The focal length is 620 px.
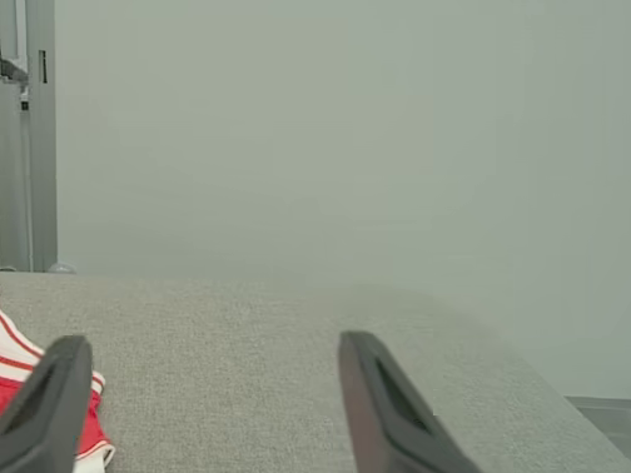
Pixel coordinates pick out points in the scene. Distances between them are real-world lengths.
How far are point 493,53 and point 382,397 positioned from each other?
78.3 centimetres

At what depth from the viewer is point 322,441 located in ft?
1.095

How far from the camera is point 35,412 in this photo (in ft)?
0.263

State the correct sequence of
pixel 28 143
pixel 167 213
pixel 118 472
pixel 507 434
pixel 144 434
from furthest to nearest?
pixel 167 213 → pixel 28 143 → pixel 507 434 → pixel 144 434 → pixel 118 472

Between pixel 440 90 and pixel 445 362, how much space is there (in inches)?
17.39

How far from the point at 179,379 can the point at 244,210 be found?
0.466 meters

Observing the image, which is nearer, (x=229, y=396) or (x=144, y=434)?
(x=144, y=434)

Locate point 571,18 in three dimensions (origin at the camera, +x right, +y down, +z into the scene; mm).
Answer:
(292, -253, 816)

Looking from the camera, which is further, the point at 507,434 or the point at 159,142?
the point at 159,142

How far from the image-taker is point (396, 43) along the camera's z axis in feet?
2.554

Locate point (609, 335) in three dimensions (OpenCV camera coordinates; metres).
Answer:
(0.436, 0.154, 1.018)

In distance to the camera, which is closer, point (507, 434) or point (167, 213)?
point (507, 434)

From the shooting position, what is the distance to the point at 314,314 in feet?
1.600

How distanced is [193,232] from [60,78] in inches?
9.78

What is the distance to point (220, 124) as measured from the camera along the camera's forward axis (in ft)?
2.497

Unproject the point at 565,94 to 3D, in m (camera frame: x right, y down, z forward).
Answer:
(0.300, -0.172, 0.851)

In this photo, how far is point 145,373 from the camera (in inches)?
13.94

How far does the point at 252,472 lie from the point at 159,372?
0.095 meters

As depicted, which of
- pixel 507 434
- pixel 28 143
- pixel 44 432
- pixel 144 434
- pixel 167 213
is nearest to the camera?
pixel 44 432

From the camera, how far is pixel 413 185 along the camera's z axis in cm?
85.0

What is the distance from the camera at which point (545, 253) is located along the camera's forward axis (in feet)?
3.064

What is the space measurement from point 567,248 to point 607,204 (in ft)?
0.244

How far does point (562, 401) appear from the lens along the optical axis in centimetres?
45.9
